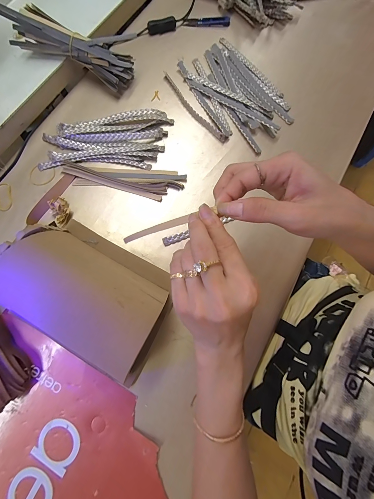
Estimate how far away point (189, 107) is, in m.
0.43
